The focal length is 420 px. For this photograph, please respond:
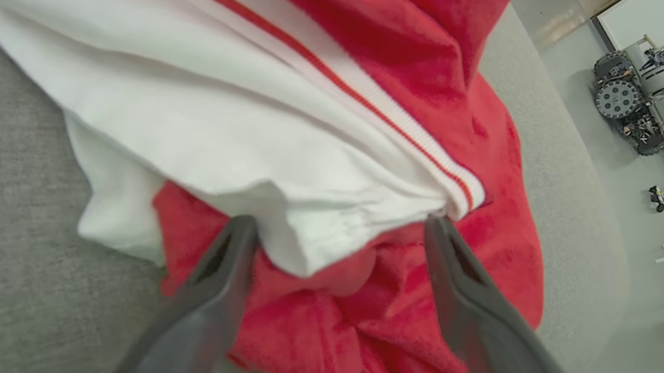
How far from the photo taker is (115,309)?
0.341ft

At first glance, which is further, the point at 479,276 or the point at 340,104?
the point at 340,104

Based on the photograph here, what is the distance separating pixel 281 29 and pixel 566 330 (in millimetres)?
289

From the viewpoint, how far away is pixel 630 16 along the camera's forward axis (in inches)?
121.20

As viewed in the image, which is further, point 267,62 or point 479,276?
point 267,62

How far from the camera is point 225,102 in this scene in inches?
4.26

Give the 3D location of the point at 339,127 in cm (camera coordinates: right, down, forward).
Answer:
(0.2, -1.5, 10.6)

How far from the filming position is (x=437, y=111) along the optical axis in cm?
12.3

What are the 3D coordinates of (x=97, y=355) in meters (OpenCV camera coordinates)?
(-0.057, 0.041, 0.098)

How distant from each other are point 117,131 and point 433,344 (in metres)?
0.113

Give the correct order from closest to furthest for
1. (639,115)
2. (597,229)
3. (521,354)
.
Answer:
(521,354) → (597,229) → (639,115)

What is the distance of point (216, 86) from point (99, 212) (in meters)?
0.044

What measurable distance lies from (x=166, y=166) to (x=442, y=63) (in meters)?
0.080

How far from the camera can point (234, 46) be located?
0.348 ft

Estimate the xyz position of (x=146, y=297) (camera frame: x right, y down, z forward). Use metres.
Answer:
(-0.050, 0.030, 0.110)

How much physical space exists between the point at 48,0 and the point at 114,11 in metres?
0.016

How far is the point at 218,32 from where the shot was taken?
0.108 meters

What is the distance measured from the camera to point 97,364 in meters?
0.097

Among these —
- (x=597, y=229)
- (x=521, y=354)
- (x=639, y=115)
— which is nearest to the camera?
(x=521, y=354)

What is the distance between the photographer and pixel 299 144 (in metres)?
0.104

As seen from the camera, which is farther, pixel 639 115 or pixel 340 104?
pixel 639 115

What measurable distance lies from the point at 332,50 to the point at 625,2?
153.91 inches

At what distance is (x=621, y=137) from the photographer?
2415 millimetres
